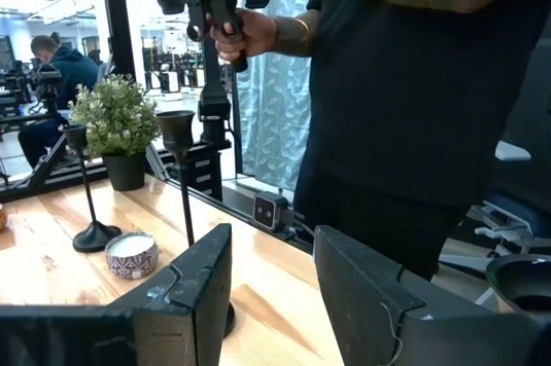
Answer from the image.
Q: Guess how far the black candle stick holder near (92, 240) is from the lens. Report lengths in centimeters.
A: 48.1 centimeters.
Q: Does the black candle stick holder near (92, 240) lie on the left-hand or right-hand side of the gripper?
A: Left.
